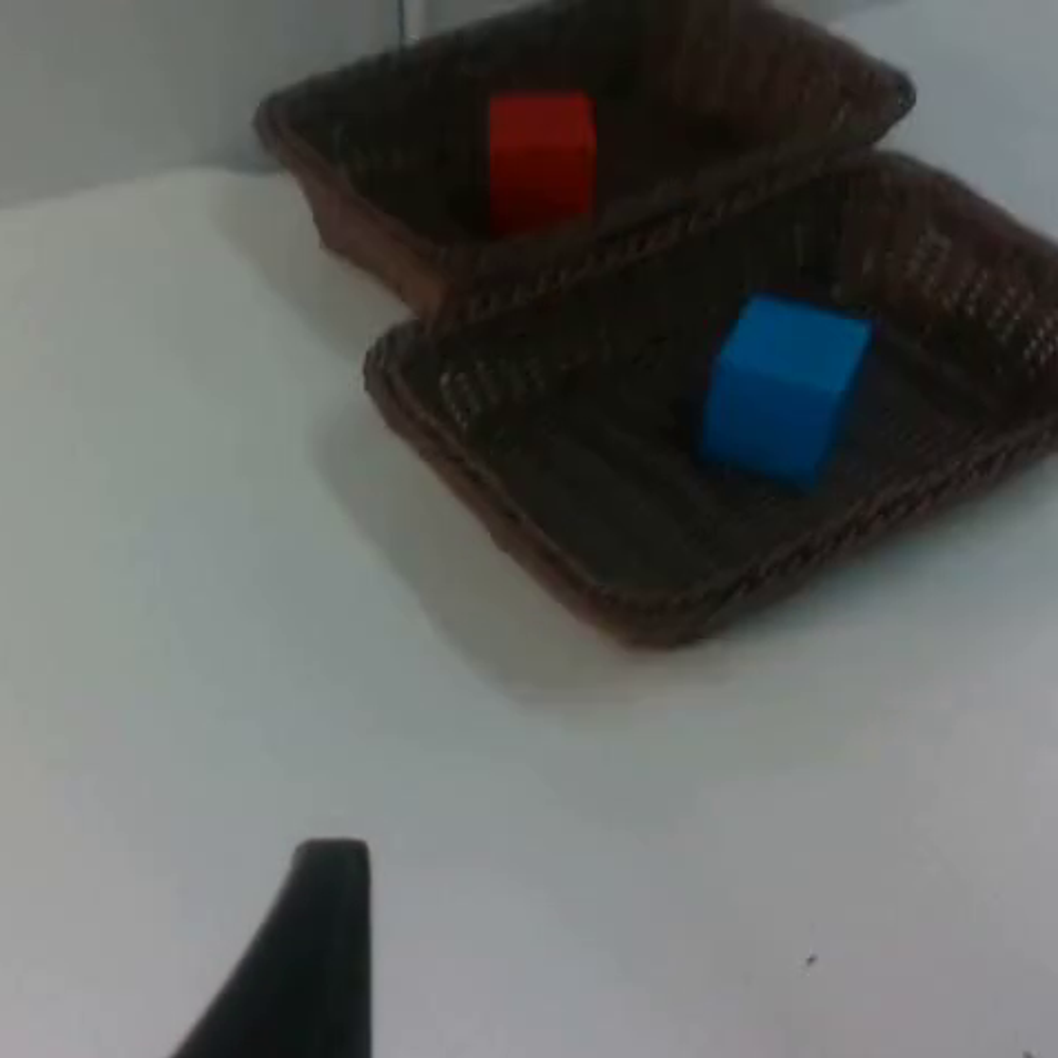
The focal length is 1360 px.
Question: For my lab report, what is the width of the blue cube seen at [784, 371], in cm? Tell me briefly.
Answer: Measured across, the blue cube seen at [784, 371] comes to 5.0 centimeters.

Question: How far off is the red cube seen at [542, 131] from whoever took this picture, in cm? Tell me briefly.
Answer: In this image, the depth of the red cube seen at [542, 131] is roughly 65.0 centimeters.

